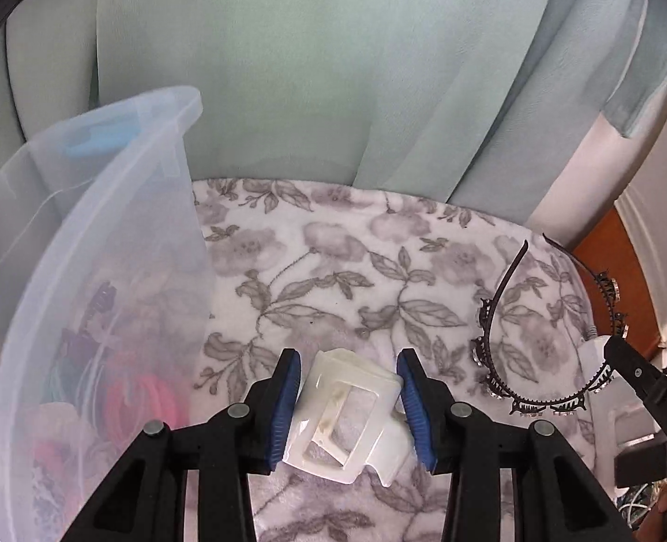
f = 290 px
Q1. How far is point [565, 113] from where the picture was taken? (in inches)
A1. 7

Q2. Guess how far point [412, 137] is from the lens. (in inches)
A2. 9

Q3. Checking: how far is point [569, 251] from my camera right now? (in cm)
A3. 32

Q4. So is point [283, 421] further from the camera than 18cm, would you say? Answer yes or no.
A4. No.

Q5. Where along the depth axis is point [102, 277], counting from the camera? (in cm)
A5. 7

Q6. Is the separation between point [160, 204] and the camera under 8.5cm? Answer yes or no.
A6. No.

